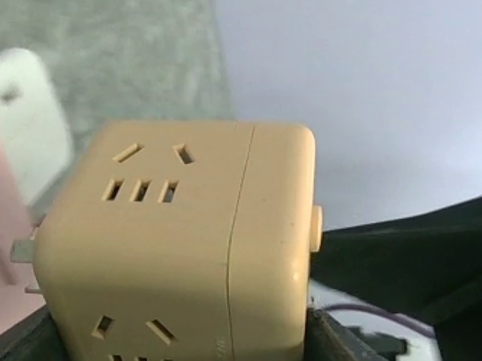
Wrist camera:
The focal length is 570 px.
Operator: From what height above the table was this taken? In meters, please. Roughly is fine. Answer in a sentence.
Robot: It's 0.16 metres up.
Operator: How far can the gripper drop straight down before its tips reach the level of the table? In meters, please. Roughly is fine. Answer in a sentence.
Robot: The drop is 0.11 metres.
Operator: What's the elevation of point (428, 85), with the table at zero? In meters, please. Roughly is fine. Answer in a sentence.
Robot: Its height is 0.21 metres.
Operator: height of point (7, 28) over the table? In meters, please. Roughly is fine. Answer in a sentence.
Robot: Its height is 0.00 metres.
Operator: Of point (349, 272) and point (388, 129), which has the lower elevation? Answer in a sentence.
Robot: It's point (349, 272).
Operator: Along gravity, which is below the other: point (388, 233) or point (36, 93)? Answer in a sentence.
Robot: Point (36, 93) is lower.
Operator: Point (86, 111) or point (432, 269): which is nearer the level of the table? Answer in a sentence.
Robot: It's point (86, 111).
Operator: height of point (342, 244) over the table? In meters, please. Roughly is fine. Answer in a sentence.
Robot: Its height is 0.14 metres.
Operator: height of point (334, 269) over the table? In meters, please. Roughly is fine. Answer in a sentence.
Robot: It's 0.14 metres up.
